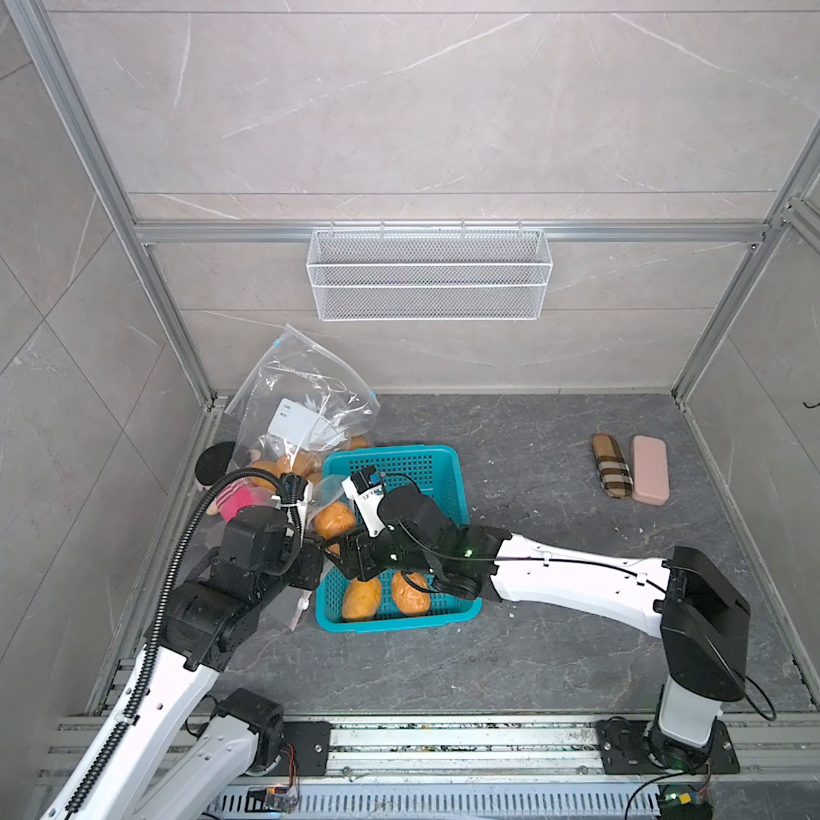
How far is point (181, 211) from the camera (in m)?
0.92
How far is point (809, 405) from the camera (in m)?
0.84
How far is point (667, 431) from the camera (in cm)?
116.3
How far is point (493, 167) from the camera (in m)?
0.86
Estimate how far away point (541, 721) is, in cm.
78.5
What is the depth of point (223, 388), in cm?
124.3
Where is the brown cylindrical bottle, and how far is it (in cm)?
(615, 473), 104.8 cm
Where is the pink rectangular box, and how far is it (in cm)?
(650, 486), 103.1 cm
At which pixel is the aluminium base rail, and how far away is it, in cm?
(437, 768), 74.3 cm
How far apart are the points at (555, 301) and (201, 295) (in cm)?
75.3
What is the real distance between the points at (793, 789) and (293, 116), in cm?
127.4
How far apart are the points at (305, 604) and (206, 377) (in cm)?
72.9
